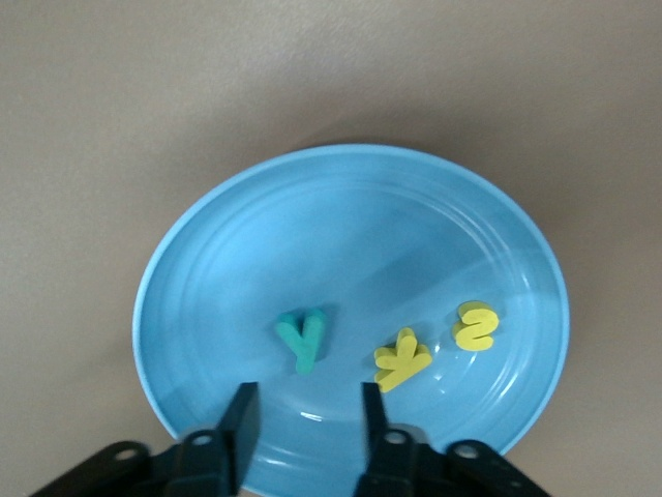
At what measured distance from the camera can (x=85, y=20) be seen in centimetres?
15.0

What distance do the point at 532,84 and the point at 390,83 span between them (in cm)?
5.8

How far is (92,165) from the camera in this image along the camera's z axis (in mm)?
171

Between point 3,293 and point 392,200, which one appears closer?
point 392,200

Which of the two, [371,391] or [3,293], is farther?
[3,293]

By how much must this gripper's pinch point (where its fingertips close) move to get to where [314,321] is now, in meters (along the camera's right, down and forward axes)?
(0.001, -0.030, 0.026)

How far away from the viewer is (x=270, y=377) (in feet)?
0.68

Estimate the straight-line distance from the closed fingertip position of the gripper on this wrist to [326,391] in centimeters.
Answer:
4.8

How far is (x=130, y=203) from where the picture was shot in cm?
17.7

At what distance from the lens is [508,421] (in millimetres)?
203

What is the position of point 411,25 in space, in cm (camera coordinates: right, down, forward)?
(3.0, -8.8, 15.4)

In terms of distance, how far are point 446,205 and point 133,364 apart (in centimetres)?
17.7

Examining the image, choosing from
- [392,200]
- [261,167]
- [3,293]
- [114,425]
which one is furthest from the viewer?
[114,425]

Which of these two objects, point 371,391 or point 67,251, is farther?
point 67,251

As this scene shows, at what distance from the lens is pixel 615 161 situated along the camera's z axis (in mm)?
175

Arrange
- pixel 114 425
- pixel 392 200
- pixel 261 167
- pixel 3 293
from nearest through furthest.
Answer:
1. pixel 261 167
2. pixel 392 200
3. pixel 3 293
4. pixel 114 425

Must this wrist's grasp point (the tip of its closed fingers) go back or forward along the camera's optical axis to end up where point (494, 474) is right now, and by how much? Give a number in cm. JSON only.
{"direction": "back", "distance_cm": 6.7}

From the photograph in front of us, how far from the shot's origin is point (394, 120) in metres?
0.17

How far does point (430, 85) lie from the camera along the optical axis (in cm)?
16.2

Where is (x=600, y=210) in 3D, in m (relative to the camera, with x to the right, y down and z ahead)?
(0.123, -0.020, 0.184)

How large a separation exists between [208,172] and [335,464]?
0.17 metres

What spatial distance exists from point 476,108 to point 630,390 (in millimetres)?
185

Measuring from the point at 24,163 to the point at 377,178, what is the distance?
15.0 centimetres

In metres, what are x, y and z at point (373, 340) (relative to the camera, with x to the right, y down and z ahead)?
(0.020, 0.043, 0.201)

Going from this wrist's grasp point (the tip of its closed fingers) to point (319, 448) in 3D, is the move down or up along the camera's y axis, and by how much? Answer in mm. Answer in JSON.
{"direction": "down", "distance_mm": 46}

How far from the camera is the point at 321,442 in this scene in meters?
0.22

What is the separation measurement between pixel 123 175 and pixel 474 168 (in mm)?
153
